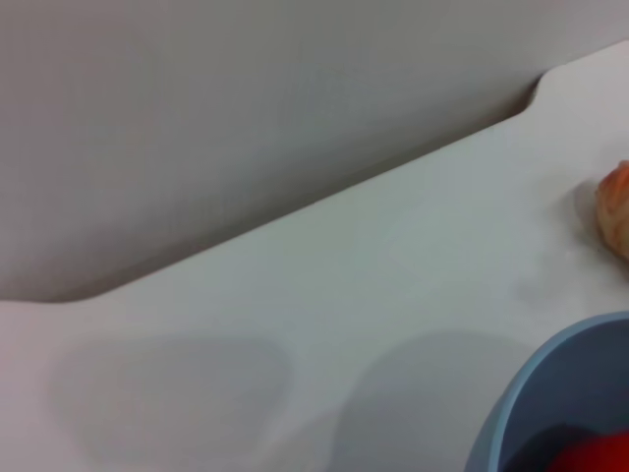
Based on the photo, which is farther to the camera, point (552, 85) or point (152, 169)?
point (552, 85)

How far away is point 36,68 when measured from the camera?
21.1cm

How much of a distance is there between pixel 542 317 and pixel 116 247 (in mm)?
228

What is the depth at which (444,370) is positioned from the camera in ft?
0.97

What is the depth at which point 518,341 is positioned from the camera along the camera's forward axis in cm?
31.1

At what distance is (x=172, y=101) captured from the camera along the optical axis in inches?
10.18

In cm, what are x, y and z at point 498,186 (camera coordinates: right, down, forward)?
(11.8, -3.2, 37.2)

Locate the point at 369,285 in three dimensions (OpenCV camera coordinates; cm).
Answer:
(3.3, 2.5, 31.9)

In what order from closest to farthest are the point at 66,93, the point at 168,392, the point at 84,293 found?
the point at 66,93 < the point at 168,392 < the point at 84,293

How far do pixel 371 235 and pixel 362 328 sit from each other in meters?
0.06

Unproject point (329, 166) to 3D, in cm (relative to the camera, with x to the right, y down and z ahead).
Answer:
(1.4, -4.5, 37.3)

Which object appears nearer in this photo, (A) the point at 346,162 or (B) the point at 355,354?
(B) the point at 355,354

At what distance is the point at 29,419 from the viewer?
25.8cm

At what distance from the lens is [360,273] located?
1.057ft

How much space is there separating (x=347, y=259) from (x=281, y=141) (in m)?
0.07

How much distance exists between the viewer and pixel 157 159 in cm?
28.1

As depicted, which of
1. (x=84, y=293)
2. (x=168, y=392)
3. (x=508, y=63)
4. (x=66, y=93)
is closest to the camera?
(x=66, y=93)

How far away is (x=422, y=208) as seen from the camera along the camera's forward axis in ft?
1.16

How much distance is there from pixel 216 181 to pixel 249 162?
2.0 centimetres

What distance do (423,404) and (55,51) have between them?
0.706 ft

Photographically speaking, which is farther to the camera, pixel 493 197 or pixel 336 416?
pixel 493 197

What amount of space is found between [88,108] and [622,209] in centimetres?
28.1

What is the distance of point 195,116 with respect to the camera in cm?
27.3
